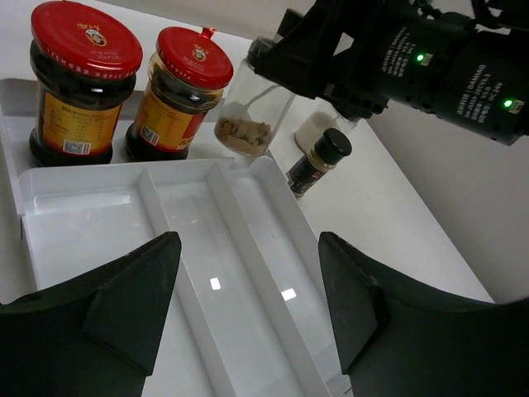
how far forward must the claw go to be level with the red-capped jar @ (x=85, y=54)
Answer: approximately 11.3 cm
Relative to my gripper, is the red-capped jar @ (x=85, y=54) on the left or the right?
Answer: left
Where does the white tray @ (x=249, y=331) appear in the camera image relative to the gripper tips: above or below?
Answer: below
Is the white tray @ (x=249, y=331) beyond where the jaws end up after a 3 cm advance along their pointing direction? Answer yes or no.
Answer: no
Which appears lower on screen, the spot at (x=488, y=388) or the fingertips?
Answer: the spot at (x=488, y=388)
